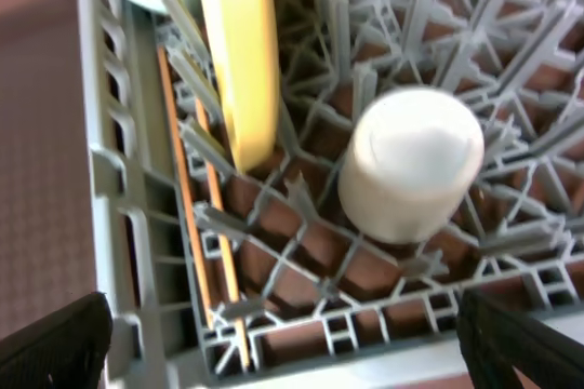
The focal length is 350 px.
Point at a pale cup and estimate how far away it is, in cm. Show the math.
Pixel: (409, 162)
Opposite edges: (353, 132), (463, 196)
Size in the image = sqrt((463 - 353)**2 + (196 - 132)**2) = 127 px
Physical size ~ 5.8 cm
Depth = focal length * physical size / size in the image = 350 * 5.8 / 127 = 16.0 cm
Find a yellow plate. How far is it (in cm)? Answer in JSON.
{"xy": [242, 75], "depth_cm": 13.3}
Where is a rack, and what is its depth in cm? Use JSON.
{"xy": [111, 216], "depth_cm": 20.5}
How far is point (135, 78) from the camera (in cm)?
27.3
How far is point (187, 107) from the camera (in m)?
0.313
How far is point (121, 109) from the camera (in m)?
0.243
